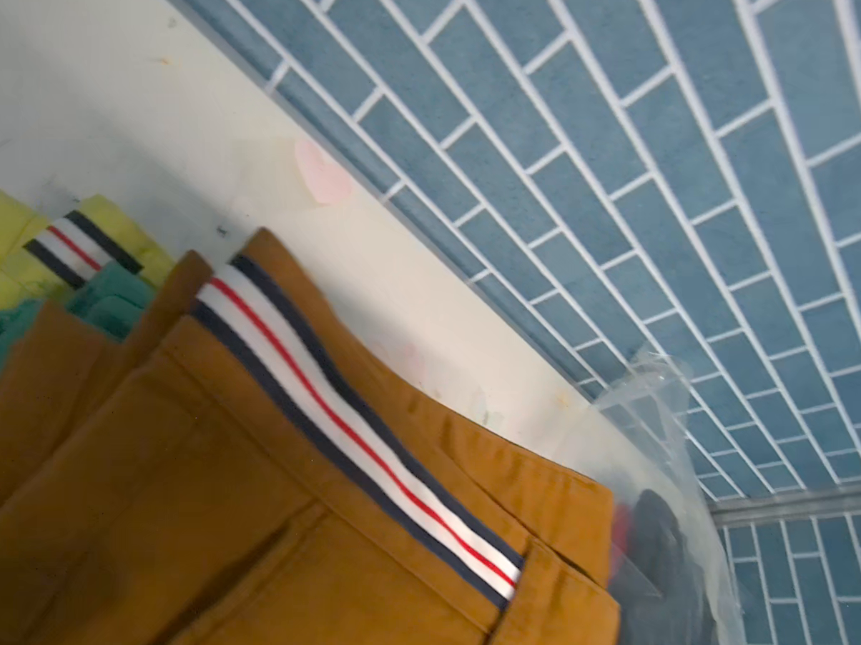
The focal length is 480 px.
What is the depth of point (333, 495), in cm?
15.0
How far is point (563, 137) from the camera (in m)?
0.369
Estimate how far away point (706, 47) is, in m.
0.309
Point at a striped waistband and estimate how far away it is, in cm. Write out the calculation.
Position in the image: (361, 422)
Opposite edges: (214, 276), (508, 601)
Apparent span = sqrt((508 - 214)^2 + (601 - 276)^2) = 438 px
Physical span ≈ 14.4 cm
Distance = focal length * physical span / apparent span = 480 * 14.4 / 438 = 15.8 cm
